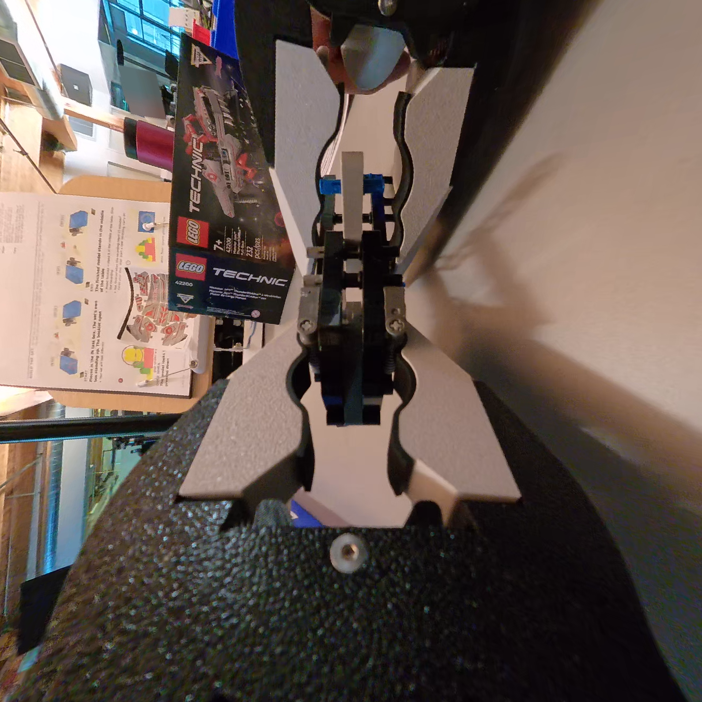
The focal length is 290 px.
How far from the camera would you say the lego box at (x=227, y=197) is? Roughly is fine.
approx. 35 cm
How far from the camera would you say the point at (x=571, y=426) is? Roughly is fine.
approx. 11 cm
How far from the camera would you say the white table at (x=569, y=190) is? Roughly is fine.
approx. 11 cm
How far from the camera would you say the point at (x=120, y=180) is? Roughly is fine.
approx. 43 cm
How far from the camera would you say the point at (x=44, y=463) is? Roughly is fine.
approx. 497 cm
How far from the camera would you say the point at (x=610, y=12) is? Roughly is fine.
approx. 10 cm
